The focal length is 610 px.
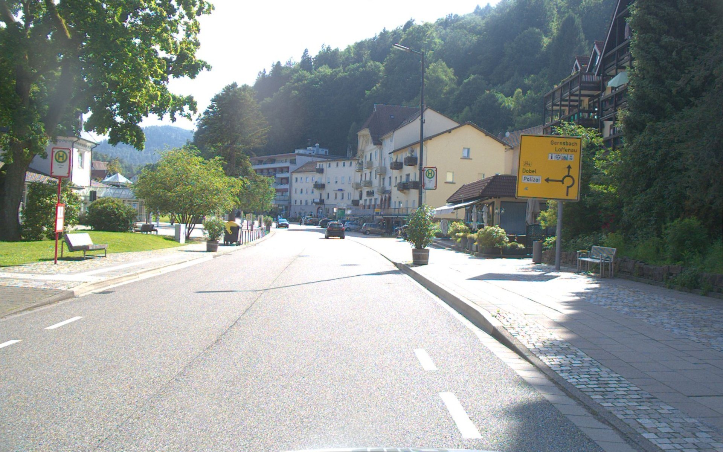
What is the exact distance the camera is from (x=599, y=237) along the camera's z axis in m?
21.0

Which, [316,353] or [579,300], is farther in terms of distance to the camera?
[579,300]

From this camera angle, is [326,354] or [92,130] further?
[92,130]

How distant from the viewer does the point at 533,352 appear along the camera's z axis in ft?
23.6

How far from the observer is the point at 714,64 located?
13.1m

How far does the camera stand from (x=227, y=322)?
9.44m

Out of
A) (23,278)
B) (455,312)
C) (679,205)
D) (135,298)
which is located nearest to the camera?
(455,312)

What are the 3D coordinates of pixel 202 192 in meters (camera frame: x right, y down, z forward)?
(-10.63, -1.84, 39.10)

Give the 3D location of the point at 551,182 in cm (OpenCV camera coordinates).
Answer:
(599, -125, 1985)

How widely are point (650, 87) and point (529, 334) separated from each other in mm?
15462

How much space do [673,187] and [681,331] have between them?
24.7ft

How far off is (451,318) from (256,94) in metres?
68.8

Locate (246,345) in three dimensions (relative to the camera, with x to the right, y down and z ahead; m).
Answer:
(-1.53, 1.47, 7.66)

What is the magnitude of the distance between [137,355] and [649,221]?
52.8 feet

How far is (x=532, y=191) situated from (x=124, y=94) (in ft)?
67.7

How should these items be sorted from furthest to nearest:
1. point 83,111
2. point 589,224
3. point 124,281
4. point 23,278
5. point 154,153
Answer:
point 154,153 > point 83,111 > point 589,224 > point 124,281 > point 23,278

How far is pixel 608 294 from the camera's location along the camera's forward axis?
485 inches

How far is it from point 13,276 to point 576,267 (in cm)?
1626

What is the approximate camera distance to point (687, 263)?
1477 centimetres

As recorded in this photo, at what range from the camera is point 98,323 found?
9.31m

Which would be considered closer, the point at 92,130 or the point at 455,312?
the point at 455,312

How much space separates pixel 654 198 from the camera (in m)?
18.3

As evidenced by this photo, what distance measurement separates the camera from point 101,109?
32.4 meters
